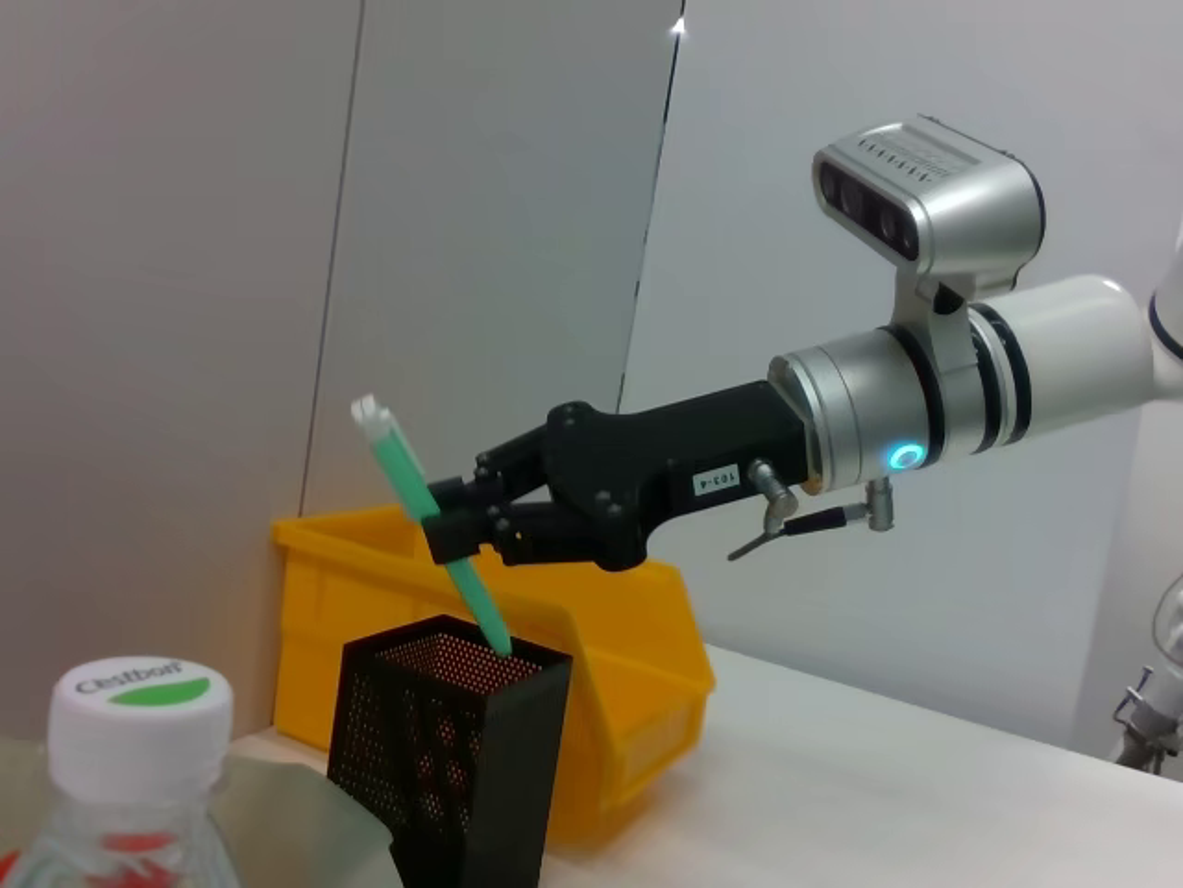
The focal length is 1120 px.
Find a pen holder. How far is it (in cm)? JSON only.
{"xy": [446, 726], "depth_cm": 43.7}
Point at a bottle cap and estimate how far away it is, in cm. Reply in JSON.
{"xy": [137, 722], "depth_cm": 20.1}
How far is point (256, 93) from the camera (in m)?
0.533
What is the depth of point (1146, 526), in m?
2.471
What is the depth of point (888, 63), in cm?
88.8
